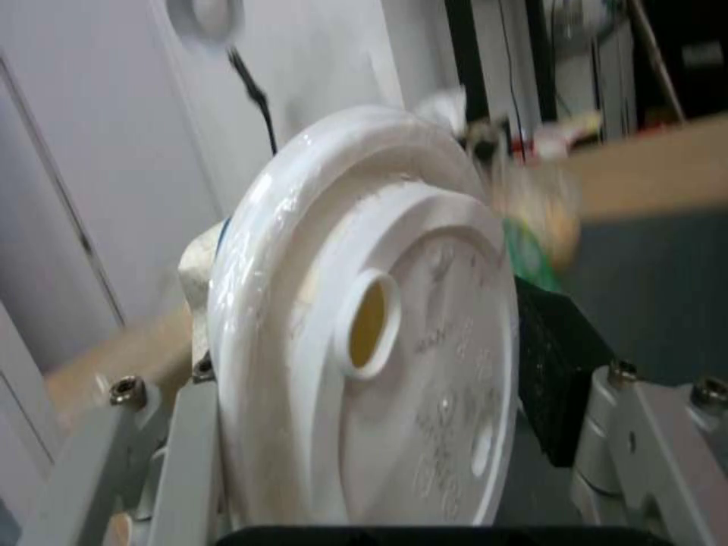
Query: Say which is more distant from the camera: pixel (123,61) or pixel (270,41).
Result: pixel (123,61)
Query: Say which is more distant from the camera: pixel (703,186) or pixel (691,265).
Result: pixel (703,186)
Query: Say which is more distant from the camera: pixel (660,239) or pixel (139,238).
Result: pixel (139,238)
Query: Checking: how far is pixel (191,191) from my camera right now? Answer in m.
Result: 1.385 m
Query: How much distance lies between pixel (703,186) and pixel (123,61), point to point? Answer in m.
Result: 1.531 m
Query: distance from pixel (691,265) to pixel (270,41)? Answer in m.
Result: 0.935 m
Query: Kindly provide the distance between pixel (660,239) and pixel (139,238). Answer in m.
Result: 1.483 m
